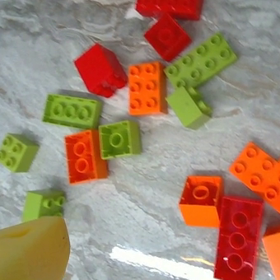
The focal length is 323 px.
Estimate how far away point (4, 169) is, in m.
0.362
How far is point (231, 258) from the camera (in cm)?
25.0
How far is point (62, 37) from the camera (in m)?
0.364
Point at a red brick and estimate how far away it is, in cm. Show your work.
Position in the image: (238, 239)
Endpoints: (217, 239), (258, 244)
Size in pixels = √((258 - 217)² + (244 - 239)²) = 41 px
Actual size ≈ 3.2 cm
Depth = focal length · actual size / size in pixels = 323 · 3.2 / 41 = 25.2 cm
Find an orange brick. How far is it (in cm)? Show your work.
Position in the image: (201, 200)
Endpoints: (198, 226), (203, 176)
Size in pixels = √((203 - 198)² + (226 - 176)²) = 50 px
Actual size ≈ 4.2 cm
Depth = focal length · actual size / size in pixels = 323 · 4.2 / 50 = 27.1 cm
